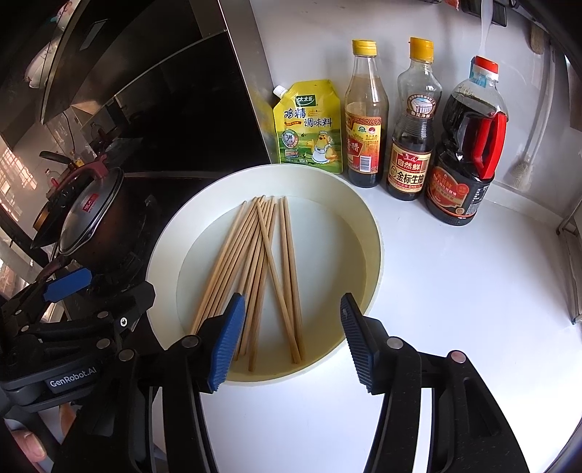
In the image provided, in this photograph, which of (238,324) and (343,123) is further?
(343,123)

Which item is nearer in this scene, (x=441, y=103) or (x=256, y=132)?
(x=441, y=103)

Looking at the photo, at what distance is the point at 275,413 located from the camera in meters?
0.20

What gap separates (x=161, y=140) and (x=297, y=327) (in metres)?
0.53

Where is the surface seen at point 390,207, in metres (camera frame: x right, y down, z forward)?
(0.158, -0.065, 0.334)

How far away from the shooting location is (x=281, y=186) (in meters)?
0.34

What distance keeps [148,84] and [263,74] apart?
258 millimetres

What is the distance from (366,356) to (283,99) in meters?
0.40

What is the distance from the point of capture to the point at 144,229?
1.095ft

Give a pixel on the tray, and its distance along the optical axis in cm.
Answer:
[370, 233], 24.0 cm

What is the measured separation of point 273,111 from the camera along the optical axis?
0.35m

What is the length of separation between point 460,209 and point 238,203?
1.156 ft

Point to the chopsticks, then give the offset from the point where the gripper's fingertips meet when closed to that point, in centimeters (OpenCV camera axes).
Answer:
[262,269], offset (-3.9, -0.9, 15.2)

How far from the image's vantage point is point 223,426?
19.7 cm

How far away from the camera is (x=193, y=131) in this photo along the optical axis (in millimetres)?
378

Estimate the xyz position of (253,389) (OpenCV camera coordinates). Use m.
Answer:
(-0.046, 0.166, 0.222)

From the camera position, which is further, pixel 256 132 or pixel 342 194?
pixel 256 132

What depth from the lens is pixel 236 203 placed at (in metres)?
0.36

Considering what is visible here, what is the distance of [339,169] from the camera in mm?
389
